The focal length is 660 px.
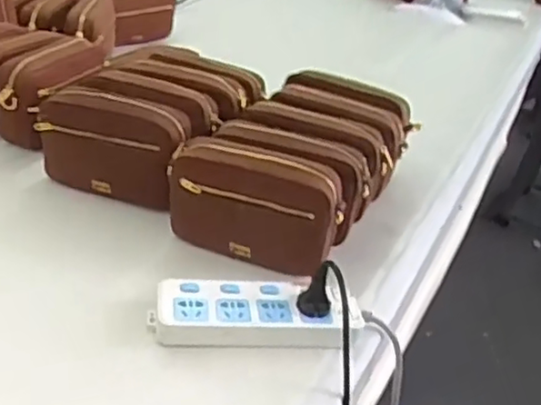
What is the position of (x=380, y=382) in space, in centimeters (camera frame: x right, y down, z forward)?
(12.4, 20.4, 75.1)

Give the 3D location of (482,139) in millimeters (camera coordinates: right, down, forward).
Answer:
(354, -106, 1115)

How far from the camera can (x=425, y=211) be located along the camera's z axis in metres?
0.89

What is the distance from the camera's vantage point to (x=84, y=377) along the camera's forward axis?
584 millimetres

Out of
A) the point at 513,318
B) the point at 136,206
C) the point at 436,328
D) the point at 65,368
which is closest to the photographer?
the point at 65,368

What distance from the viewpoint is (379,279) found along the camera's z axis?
76.1cm

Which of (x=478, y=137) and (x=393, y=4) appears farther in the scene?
(x=393, y=4)

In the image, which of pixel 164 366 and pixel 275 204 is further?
pixel 275 204

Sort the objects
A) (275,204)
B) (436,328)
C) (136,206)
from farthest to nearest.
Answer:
(436,328)
(136,206)
(275,204)

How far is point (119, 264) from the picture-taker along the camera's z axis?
70.6 cm

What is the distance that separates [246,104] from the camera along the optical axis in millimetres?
880

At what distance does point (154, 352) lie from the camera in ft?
2.01

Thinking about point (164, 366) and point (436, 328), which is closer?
point (164, 366)

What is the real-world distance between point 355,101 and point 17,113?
1.478 feet

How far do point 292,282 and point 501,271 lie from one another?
142.6 centimetres

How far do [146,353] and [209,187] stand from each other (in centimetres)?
19.3

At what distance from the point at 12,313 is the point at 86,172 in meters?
0.24

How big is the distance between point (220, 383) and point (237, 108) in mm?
393

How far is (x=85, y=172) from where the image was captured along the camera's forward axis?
0.82 meters

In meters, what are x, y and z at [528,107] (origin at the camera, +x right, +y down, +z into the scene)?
(0.785, -0.289, 2.031)

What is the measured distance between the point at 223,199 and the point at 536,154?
4.871 ft

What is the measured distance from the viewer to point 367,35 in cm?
165.9

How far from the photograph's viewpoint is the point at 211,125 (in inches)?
32.75
